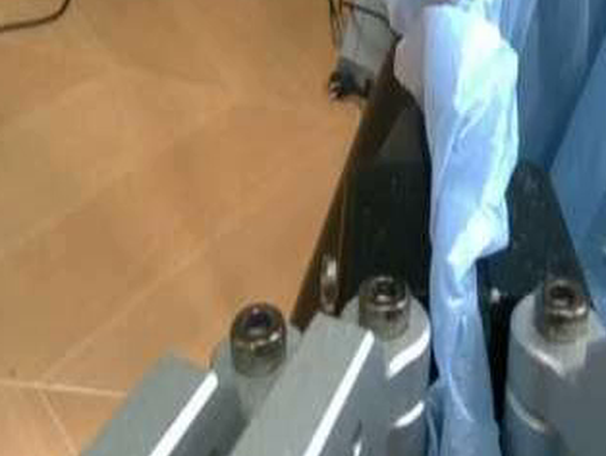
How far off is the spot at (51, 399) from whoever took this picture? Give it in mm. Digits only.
785
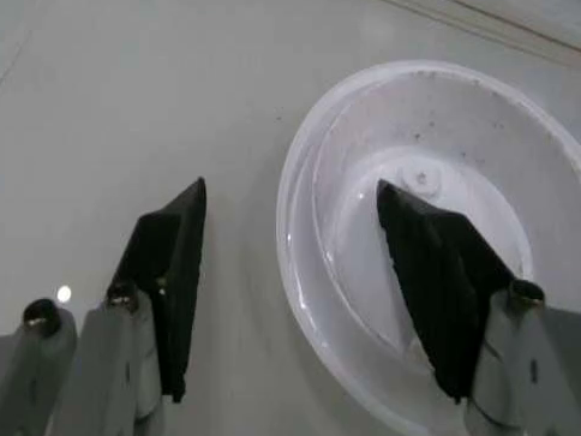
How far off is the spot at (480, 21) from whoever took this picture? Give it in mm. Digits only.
234
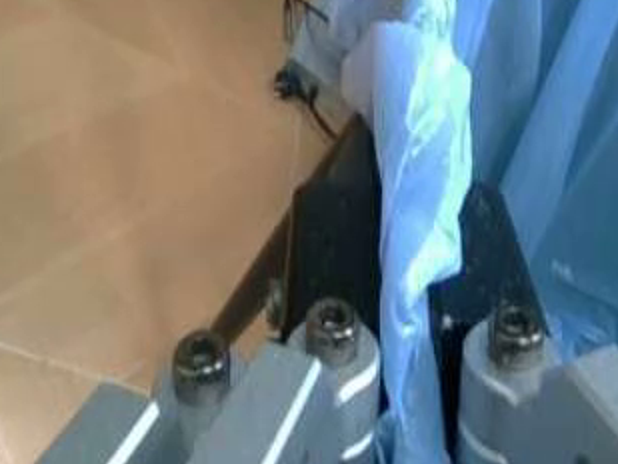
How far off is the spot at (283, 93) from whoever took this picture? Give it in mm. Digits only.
1107
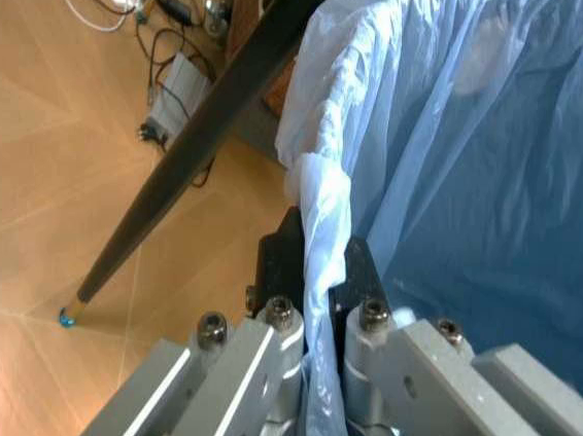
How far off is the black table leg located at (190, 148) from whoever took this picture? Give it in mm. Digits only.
416
